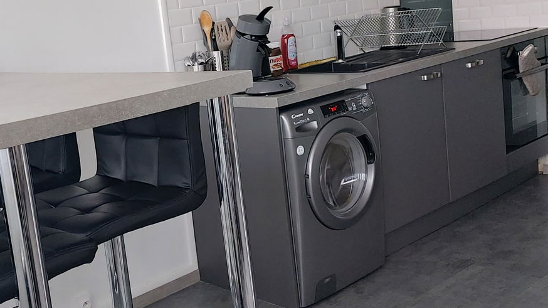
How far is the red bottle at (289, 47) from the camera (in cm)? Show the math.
Edges: (286, 17), (290, 70)
Physical span ≈ 27.1 cm
Span in pixels = √((290 - 286)² + (70 - 17)²) = 53 px
Focal length ≈ 720 px
Depth = focal length × physical span / span in pixels = 720 × 27.1 / 53 = 368.2 cm
